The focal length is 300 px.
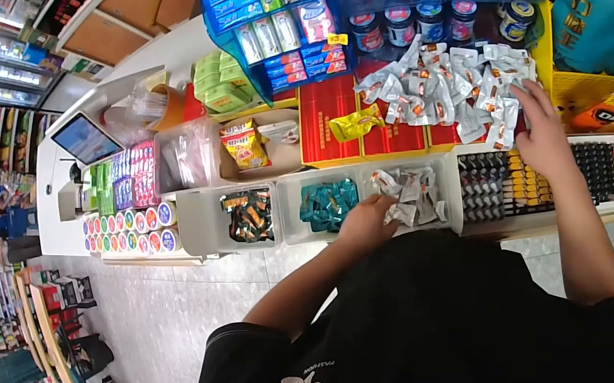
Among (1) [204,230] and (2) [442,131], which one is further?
(1) [204,230]

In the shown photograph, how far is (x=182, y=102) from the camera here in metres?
0.594

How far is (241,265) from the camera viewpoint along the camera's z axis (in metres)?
1.602

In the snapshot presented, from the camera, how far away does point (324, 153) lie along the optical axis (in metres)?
0.504

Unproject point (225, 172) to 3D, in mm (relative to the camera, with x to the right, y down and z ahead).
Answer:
(-180, -42, 626)

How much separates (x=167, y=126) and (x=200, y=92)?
0.502 feet

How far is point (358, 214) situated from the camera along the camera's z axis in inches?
19.34

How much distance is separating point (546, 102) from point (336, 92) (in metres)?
0.349

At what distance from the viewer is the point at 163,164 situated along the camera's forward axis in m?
0.676

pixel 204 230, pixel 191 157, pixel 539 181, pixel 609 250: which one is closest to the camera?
pixel 609 250

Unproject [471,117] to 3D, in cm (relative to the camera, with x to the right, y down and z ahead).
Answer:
(25.4, -12.3, 40.5)

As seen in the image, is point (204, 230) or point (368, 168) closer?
point (368, 168)

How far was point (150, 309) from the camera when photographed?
1883mm

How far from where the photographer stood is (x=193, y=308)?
169.9 cm

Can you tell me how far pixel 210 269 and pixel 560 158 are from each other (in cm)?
173.3

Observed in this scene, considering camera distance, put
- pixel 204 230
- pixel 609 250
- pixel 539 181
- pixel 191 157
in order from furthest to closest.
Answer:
pixel 204 230, pixel 191 157, pixel 539 181, pixel 609 250

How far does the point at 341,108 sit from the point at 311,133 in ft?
0.221

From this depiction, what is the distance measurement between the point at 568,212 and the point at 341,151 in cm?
36.5

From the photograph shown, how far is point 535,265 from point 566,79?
44.75 inches

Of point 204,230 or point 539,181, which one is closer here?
point 539,181

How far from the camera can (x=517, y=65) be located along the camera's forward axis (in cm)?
35.8

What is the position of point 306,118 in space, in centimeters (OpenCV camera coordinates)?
(-0.4, -13.0, 51.9)

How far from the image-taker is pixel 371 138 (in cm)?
47.9
